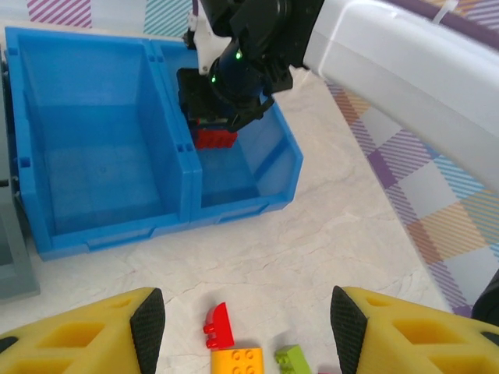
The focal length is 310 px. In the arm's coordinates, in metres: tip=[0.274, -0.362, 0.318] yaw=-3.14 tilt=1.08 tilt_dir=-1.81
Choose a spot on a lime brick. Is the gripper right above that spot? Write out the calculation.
Lime brick: at (295, 360)
Going straight down, the gripper lands at: (134, 360)
Gap right in the image ≈ 0.177 m
Gap up in the image ≈ 0.001 m
Image right, in the arm's axes = (cos(yaw), sin(yaw)) = (cos(-3.14), sin(-3.14)) = (-1.000, -0.002)
Image up, in the arm's axes = (-sin(yaw), cos(yaw)) = (0.002, -1.000)
Move = gap right × image right + gap up × image up = 0.177 × (-1.000, -0.002) + 0.001 × (0.002, -1.000) = (-0.177, -0.001) m
New position = tip + move = (0.274, -0.362) + (-0.177, -0.001) = (0.097, -0.363) m
Length of the move = √((-0.177)² + (-0.001)²) = 0.177 m
Lined up (within 0.02 m)? 0.177 ≥ 0.02, so no
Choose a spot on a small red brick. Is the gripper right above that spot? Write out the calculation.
Small red brick: at (218, 327)
Going straight down, the gripper lands at: (134, 360)
Gap right in the image ≈ 0.081 m
Gap up in the image ≈ 0.032 m
Image right, in the arm's axes = (cos(yaw), sin(yaw)) = (cos(-3.14), sin(-3.14)) = (-1.000, -0.002)
Image up, in the arm's axes = (-sin(yaw), cos(yaw)) = (0.002, -1.000)
Move = gap right × image right + gap up × image up = 0.081 × (-1.000, -0.002) + 0.032 × (0.002, -1.000) = (-0.081, -0.032) m
New position = tip + move = (0.274, -0.362) + (-0.081, -0.032) = (0.193, -0.394) m
Length of the move = √((-0.081)² + (-0.032)²) = 0.087 m
Lined up (within 0.02 m)? 0.087 ≥ 0.02, so no
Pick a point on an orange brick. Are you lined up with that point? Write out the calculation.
Orange brick: at (238, 360)
Going straight down, the gripper lands at: (134, 360)
Gap right in the image ≈ 0.109 m
Gap up in the image ≈ 0.001 m
Image right, in the arm's axes = (cos(yaw), sin(yaw)) = (cos(-3.14), sin(-3.14)) = (-1.000, -0.002)
Image up, in the arm's axes = (-sin(yaw), cos(yaw)) = (0.002, -1.000)
Move = gap right × image right + gap up × image up = 0.109 × (-1.000, -0.002) + 0.001 × (0.002, -1.000) = (-0.109, -0.001) m
New position = tip + move = (0.274, -0.362) + (-0.109, -0.001) = (0.165, -0.363) m
Length of the move = √((-0.109)² + (-0.001)²) = 0.109 m
Lined up (within 0.02 m)? 0.109 ≥ 0.02, so no
